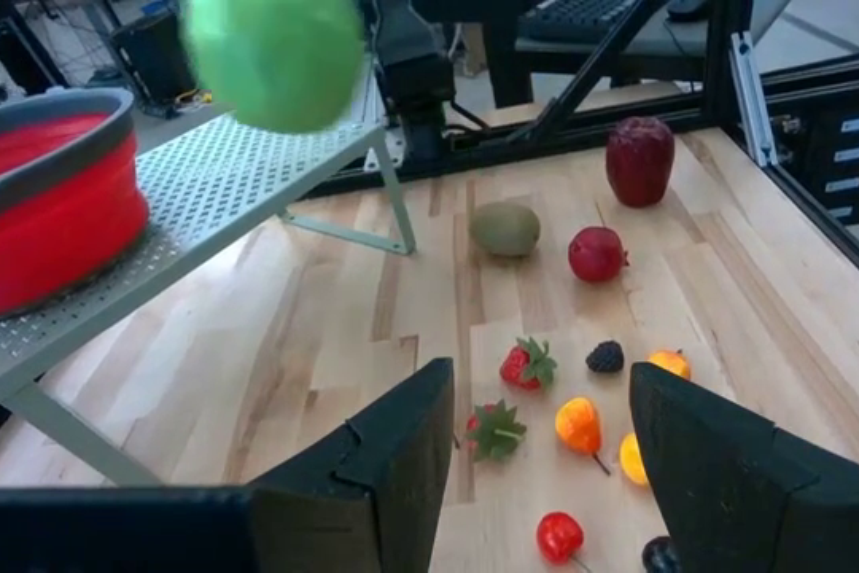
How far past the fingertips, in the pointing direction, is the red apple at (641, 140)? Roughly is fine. 40 cm
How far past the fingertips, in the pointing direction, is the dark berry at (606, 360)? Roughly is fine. 23 cm
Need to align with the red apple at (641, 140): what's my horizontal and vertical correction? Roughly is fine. right by 12 cm; up by 2 cm
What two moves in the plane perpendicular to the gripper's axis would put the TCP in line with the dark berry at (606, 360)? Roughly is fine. right by 7 cm; down by 11 cm
